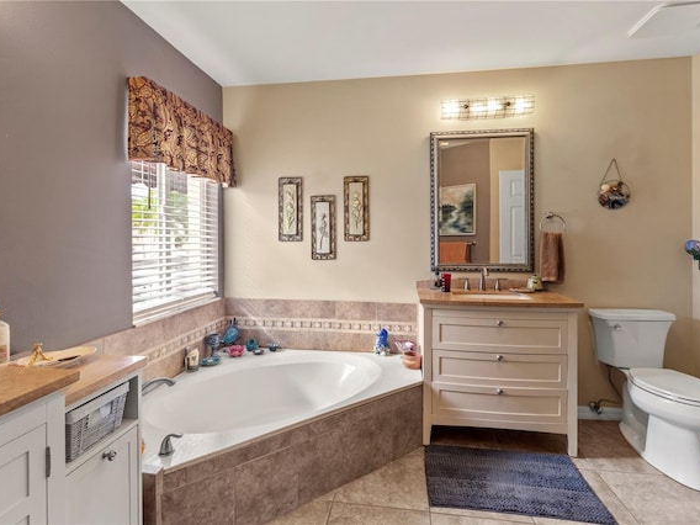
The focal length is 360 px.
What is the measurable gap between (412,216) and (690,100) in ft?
6.81

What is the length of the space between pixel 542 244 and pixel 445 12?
166 centimetres

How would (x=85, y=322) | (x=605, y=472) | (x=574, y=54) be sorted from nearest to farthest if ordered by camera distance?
(x=85, y=322) < (x=605, y=472) < (x=574, y=54)

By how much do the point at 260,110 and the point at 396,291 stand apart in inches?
72.5

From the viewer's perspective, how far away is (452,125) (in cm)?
277

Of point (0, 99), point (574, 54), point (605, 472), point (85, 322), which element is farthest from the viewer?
point (574, 54)

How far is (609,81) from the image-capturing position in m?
2.64

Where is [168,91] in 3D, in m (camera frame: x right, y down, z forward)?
(-1.08, -1.01, 2.10)

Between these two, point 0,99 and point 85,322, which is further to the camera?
point 85,322

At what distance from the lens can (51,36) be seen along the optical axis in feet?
4.85

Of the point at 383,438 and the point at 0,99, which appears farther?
the point at 383,438

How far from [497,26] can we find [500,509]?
2.65 metres

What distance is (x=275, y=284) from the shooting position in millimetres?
2960

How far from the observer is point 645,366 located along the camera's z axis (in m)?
2.44

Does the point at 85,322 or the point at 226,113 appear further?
the point at 226,113

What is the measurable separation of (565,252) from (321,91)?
2.24m

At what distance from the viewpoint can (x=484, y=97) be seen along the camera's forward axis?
275cm

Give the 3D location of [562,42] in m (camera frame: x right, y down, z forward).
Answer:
(1.37, -1.42, 2.36)

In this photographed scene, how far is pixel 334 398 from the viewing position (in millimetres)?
2597

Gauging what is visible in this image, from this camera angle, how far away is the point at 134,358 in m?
1.34

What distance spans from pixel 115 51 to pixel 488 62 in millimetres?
2364

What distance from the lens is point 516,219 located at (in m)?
2.72

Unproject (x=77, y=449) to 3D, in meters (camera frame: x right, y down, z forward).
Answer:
(-0.81, 0.55, 1.04)
